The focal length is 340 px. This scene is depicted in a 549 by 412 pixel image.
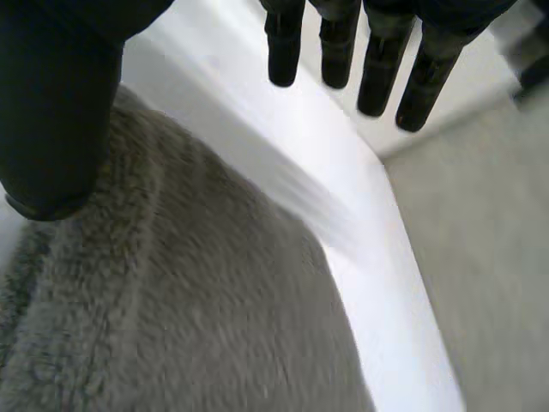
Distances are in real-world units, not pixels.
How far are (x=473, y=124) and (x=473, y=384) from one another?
556 mm

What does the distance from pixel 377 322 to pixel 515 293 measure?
13.06 inches

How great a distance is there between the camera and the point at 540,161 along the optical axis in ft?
2.151

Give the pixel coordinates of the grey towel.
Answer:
(190,310)

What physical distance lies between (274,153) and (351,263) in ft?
0.571

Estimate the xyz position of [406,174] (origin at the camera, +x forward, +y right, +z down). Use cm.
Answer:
(84.7, 33.8, -7.2)

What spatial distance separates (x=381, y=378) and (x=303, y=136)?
32.3 centimetres

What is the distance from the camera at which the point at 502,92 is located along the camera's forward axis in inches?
28.98

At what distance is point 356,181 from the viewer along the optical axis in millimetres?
612

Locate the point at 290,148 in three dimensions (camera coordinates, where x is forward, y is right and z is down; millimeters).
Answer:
(436, 24, -70)

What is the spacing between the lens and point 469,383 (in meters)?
0.568

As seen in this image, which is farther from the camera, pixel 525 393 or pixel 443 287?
pixel 443 287

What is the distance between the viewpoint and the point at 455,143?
31.34 inches

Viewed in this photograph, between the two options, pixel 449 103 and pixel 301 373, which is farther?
pixel 449 103

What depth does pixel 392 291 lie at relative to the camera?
522mm

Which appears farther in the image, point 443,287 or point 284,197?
point 443,287

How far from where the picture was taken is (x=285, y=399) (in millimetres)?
232

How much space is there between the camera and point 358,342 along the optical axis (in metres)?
0.363
